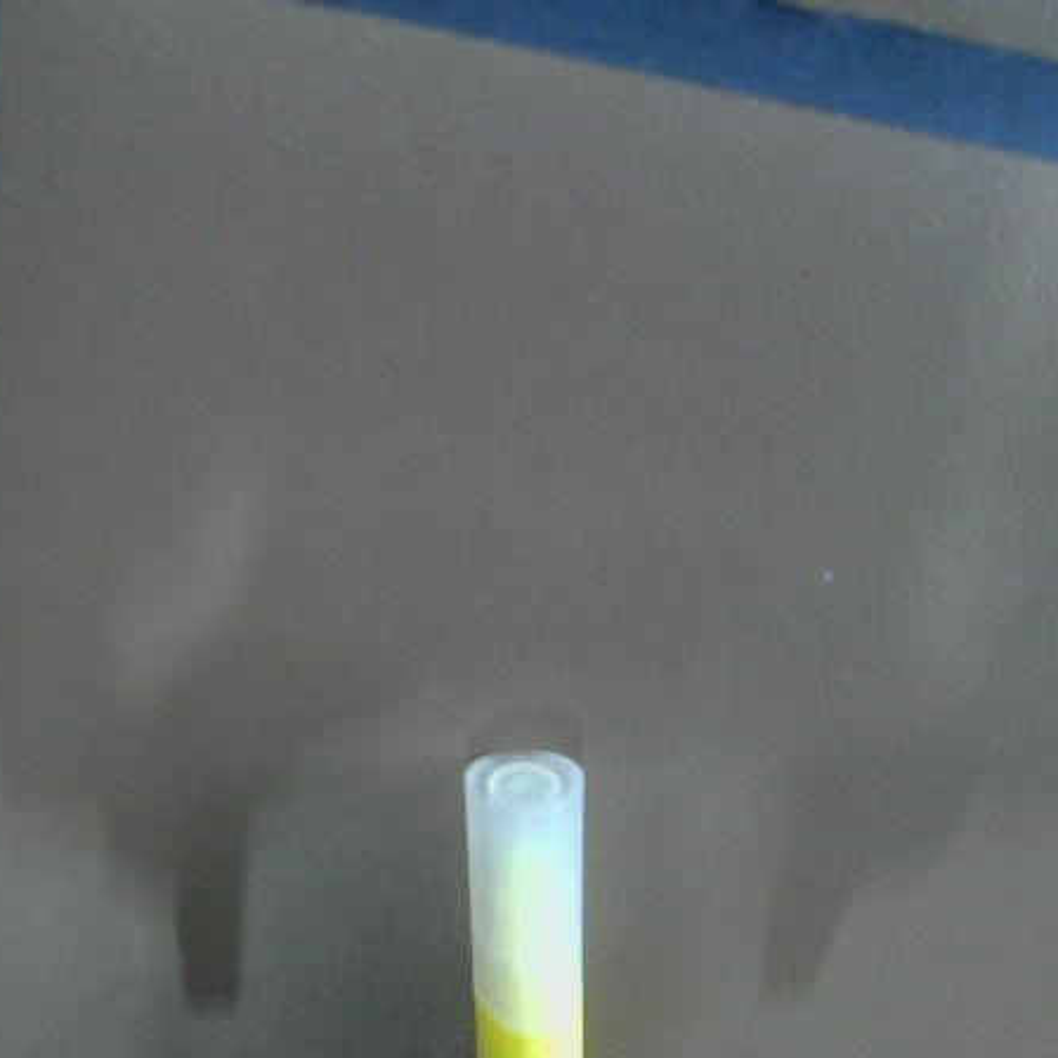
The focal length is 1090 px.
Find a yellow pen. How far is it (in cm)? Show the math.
Position in the image: (525, 797)
Opposite edges: (473, 942), (582, 942)
Span in pixels = 582 − 473 = 109 px
Actual span ≈ 1.5 cm
Distance = focal length × actual span ÷ span in pixels = 1090 × 1.5 ÷ 109 = 15.0 cm
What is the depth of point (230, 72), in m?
0.12
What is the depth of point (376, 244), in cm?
12.9
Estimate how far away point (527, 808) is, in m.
0.14
